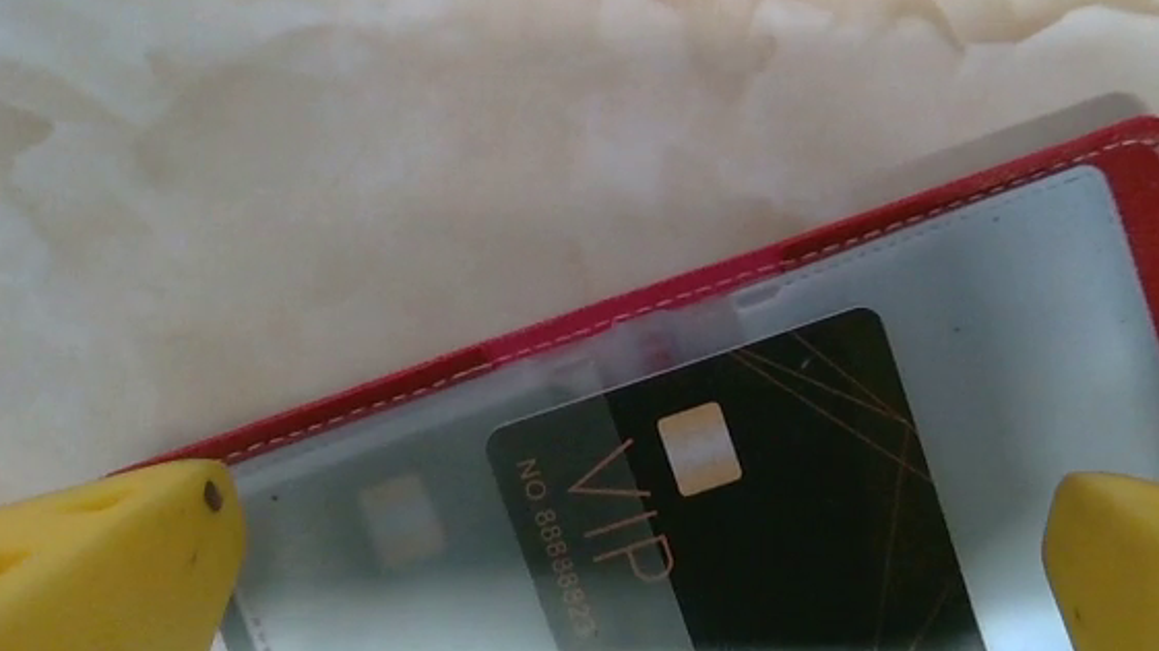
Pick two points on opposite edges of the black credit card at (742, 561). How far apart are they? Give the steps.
True span ≈ 5.4 cm
Edge pixels: (549, 622), (935, 501)
Span in pixels = √((935 - 549)² + (622 - 501)²) = 405 px
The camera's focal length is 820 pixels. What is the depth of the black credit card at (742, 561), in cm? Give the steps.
Distance = focal length · true span / span in pixels = 820 · 5.4 / 405 = 10.9 cm
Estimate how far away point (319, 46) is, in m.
0.113
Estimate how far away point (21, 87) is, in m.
0.113
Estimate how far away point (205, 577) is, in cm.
8.7
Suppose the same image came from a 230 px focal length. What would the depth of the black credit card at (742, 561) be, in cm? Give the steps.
Distance = focal length · true span / span in pixels = 230 · 5.4 / 405 = 3.1 cm
